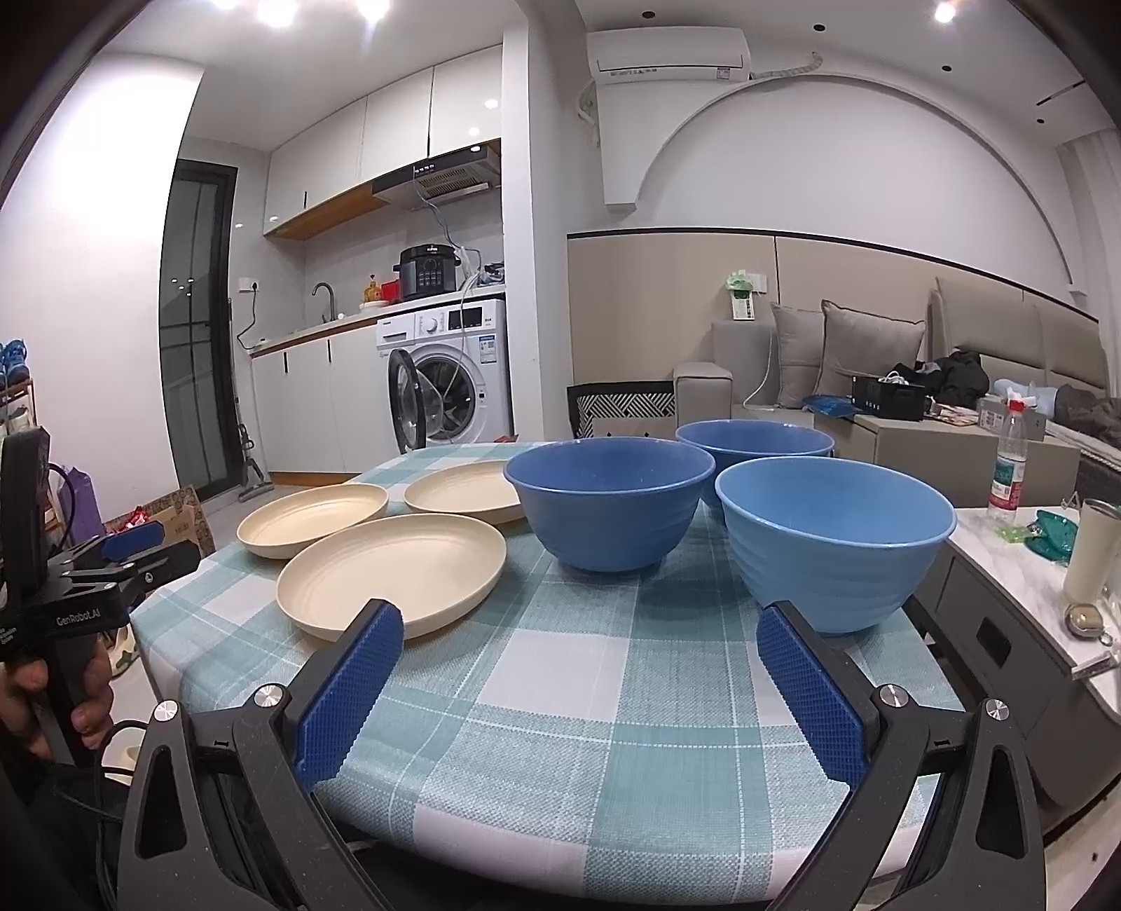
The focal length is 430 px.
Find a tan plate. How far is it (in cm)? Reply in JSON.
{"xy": [434, 567], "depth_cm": 34.8}
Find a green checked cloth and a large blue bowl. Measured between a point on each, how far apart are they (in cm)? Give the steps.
Green checked cloth: at (593, 735), depth ≈ 18.5 cm
Large blue bowl: at (609, 504), depth ≈ 27.0 cm
Gap in the image plane ≈ 11.1 cm
Depth gap = 27.0 - 18.5 = 8.5 cm
Total distance = √(gap in the image plane² + depth gap²) = √(11.1² + 8.5²) = 14.0 cm
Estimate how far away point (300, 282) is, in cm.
232.0
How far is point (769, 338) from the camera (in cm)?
173.6
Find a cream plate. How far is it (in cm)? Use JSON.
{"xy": [476, 491], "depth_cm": 55.2}
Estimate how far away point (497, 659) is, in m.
0.24
